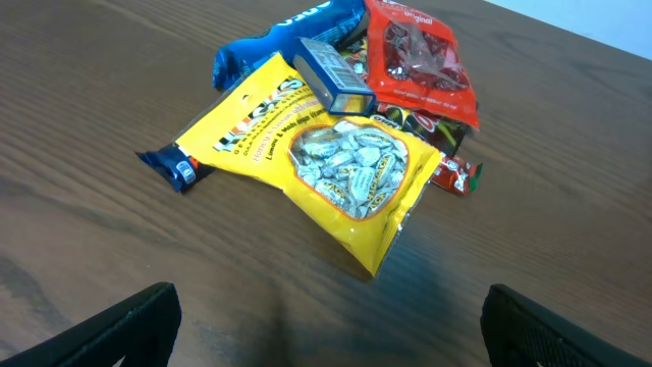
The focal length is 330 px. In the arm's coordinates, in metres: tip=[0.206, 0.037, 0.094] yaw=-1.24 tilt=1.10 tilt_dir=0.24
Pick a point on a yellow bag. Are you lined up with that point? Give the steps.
Yellow bag: pixel (336, 167)
Going straight down, the gripper lands at: (290, 360)
Gap right in the image ~ 0.018 m
Gap up in the image ~ 0.112 m
Image right, in the arm's axes = (cos(yaw), sin(yaw)) = (cos(-1.24), sin(-1.24)) = (0.325, -0.946)
Image up, in the arm's axes = (-sin(yaw), cos(yaw)) = (0.946, 0.325)
Move = gap right * image right + gap up * image up = 0.018 * (0.325, -0.946) + 0.112 * (0.946, 0.325) = (0.112, 0.019) m
Goal = tip + move = (0.206, 0.037) + (0.112, 0.019) = (0.318, 0.056) m
Distance to move = sqrt(0.112**2 + 0.019**2) = 0.114 m
Lined up (within 0.02 m)? 0.114 >= 0.02, so no
